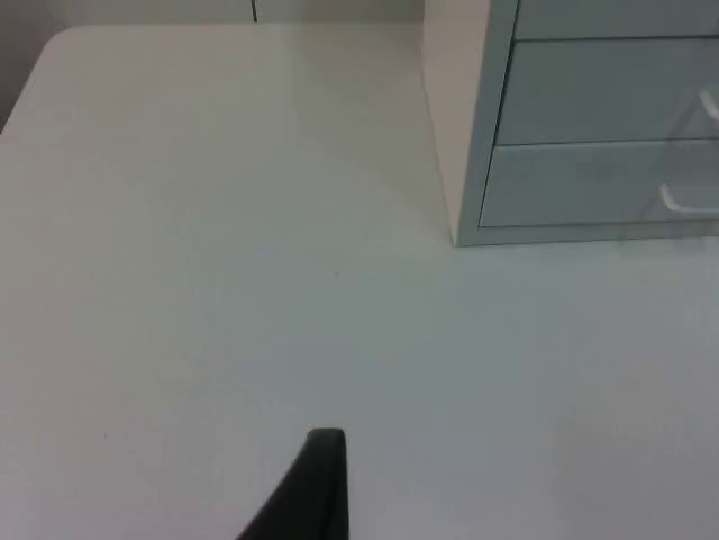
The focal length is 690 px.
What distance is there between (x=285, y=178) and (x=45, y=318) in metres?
0.217

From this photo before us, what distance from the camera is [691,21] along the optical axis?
39.2 centimetres

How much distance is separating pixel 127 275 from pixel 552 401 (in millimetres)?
314

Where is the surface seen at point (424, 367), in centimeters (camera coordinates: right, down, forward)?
(4.0, 5.7, 46.1)

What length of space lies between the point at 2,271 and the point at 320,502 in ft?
1.638

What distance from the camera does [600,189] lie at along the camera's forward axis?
487 mm

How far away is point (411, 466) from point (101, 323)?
0.778 ft

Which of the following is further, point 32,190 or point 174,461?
point 32,190

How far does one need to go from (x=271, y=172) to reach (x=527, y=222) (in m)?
0.221

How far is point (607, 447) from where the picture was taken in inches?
16.70

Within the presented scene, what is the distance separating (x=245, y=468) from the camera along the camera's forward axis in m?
0.414

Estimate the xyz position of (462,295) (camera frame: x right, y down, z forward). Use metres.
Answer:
(0.072, 0.009, 0.502)

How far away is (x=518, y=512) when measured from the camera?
39.8 cm

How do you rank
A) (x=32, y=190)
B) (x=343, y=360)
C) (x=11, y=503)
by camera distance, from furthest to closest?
(x=32, y=190), (x=343, y=360), (x=11, y=503)

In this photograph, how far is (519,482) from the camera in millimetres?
409

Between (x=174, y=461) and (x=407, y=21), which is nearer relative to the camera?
(x=174, y=461)

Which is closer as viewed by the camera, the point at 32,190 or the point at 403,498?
the point at 403,498

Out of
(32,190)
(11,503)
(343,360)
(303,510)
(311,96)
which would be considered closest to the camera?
(303,510)

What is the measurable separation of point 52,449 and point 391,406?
0.209 metres

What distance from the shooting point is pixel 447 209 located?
0.556 meters

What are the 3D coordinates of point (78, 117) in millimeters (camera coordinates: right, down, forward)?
(-262, -151, 637)

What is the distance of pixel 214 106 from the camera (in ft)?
2.129

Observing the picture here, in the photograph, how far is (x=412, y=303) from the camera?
0.497 m
